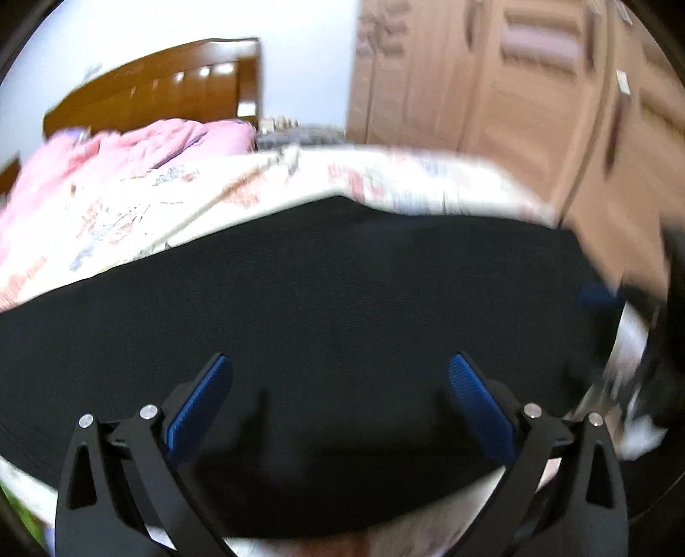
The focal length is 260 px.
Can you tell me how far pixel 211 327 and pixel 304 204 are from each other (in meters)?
0.16

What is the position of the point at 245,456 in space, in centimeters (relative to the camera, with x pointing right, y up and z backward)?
(-5.3, -9.6, -11.6)

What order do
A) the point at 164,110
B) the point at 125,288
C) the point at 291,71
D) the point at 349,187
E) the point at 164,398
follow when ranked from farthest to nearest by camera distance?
1. the point at 291,71
2. the point at 164,110
3. the point at 349,187
4. the point at 125,288
5. the point at 164,398

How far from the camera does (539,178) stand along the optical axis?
44.2 cm

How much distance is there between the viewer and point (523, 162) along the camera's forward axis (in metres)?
0.47

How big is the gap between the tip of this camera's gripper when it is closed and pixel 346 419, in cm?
5.0

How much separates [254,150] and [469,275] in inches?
50.35

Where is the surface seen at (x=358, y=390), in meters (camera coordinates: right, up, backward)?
(0.010, -0.069, -0.160)

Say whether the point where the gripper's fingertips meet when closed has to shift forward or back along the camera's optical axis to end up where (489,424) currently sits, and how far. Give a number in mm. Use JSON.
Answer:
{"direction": "back", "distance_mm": 61}

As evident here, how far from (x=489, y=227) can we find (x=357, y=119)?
1.46 metres

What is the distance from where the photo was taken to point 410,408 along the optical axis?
0.15m

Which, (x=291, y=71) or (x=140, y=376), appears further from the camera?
(x=291, y=71)

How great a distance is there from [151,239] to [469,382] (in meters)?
0.33

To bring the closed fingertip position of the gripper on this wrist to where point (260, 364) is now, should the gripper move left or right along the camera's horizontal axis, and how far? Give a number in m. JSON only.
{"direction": "left", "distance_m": 0.055}

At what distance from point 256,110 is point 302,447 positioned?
5.742 ft

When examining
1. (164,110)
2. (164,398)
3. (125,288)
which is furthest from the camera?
(164,110)

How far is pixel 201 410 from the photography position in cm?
7.7

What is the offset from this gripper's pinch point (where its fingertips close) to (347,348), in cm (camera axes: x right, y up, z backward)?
(0.4, -1.1, -4.9)

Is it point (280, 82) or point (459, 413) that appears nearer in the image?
point (459, 413)

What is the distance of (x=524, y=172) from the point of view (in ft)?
1.57

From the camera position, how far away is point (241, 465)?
110 mm

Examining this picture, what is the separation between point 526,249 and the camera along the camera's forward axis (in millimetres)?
278

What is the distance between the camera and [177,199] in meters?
0.32

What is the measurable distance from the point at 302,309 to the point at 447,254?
0.501ft

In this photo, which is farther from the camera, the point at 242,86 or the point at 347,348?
the point at 242,86

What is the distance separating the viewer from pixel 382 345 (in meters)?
0.18

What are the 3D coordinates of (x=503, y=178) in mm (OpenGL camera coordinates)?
(402, 259, -531)
